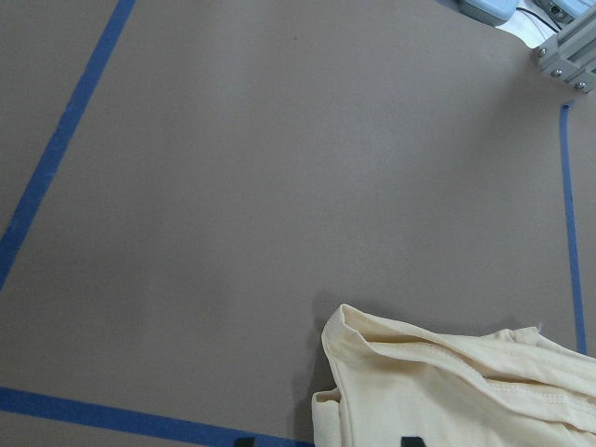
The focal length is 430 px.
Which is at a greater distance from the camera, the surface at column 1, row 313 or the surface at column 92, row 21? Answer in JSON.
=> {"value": "surface at column 92, row 21"}
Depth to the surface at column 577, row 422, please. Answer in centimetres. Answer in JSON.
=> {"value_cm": 31}
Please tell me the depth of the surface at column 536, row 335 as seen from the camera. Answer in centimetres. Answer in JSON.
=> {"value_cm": 33}
